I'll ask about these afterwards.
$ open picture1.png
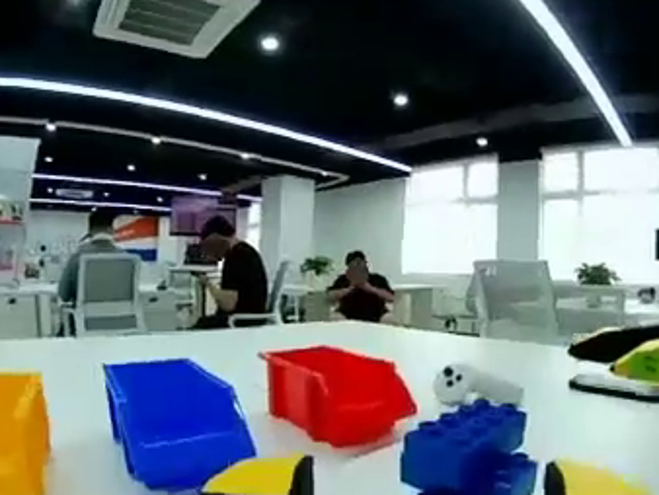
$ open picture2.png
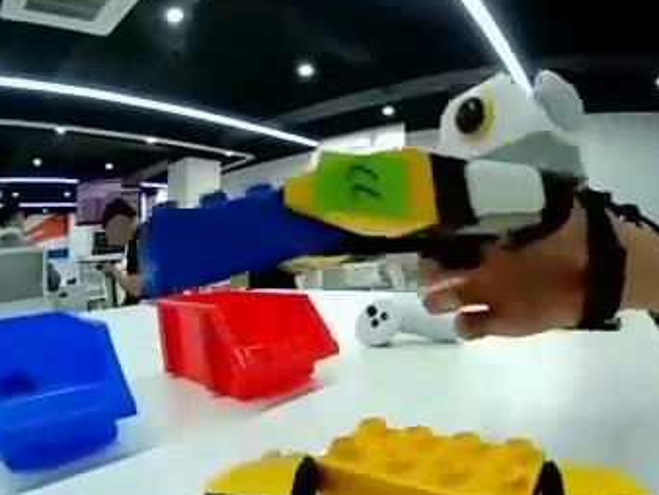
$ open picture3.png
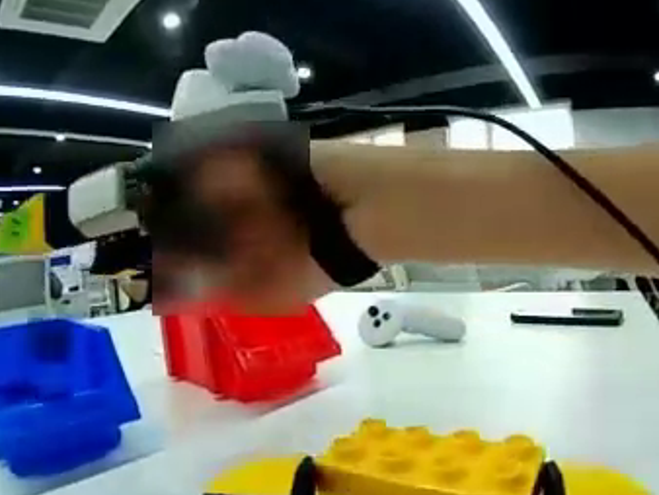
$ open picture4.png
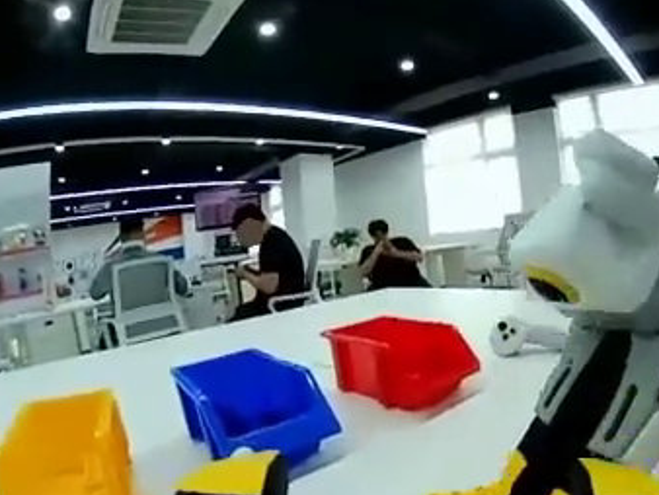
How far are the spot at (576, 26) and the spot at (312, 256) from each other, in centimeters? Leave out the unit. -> 316
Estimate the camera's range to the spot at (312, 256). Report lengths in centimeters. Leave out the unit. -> 273
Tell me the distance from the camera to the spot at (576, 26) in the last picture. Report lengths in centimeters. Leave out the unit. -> 293
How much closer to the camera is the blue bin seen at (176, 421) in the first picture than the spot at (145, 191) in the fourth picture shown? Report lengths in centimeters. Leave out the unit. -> 563
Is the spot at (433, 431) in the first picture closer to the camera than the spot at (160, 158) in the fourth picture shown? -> yep
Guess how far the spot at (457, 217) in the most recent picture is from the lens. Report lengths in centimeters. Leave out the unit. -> 536
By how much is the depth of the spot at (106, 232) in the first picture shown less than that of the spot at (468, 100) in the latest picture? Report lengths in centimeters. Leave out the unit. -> 236
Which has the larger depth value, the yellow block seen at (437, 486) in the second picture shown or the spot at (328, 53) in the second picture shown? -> spot at (328, 53) in the second picture shown
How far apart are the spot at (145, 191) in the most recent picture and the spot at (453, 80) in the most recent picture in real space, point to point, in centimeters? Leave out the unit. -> 474
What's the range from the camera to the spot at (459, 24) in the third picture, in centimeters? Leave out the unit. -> 308
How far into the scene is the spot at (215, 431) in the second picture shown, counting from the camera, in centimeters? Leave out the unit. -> 26
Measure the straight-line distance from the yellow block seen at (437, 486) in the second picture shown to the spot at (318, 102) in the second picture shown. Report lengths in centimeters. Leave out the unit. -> 507
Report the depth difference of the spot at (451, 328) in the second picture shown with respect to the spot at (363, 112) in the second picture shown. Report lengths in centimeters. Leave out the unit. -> -463
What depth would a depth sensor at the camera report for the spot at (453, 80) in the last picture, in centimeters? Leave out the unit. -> 436
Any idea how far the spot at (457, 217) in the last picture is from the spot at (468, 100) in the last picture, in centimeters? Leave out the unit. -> 159
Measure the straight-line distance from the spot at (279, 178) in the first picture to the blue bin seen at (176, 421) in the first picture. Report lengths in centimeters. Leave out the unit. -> 594
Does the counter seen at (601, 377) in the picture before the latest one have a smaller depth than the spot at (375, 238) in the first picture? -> yep
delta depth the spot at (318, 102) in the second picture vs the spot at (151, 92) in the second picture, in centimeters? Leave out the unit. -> 83
